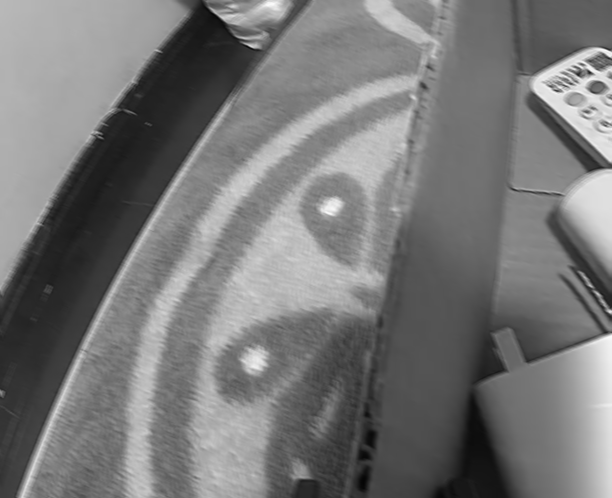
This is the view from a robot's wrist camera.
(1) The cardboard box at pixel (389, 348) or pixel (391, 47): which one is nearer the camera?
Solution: The cardboard box at pixel (389, 348) is the nearer one.
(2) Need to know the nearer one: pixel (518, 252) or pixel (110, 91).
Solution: That's pixel (518, 252).
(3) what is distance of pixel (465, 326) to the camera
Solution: The depth is 5.0 inches.
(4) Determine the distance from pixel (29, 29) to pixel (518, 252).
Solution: That's roughly 37.9 inches.
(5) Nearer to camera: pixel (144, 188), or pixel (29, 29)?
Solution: Closer: pixel (29, 29)
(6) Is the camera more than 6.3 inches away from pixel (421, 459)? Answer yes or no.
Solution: No.
